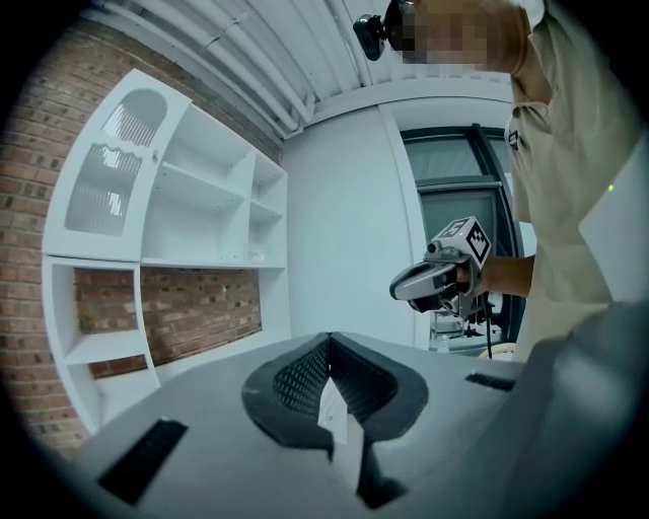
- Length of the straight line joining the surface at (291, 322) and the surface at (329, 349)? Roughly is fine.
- 1.27 meters.
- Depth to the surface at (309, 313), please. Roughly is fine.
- 1.18 meters.
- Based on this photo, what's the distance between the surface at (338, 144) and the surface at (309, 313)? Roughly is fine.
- 1.52 meters.
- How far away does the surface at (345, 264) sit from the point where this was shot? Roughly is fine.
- 1.11 meters.
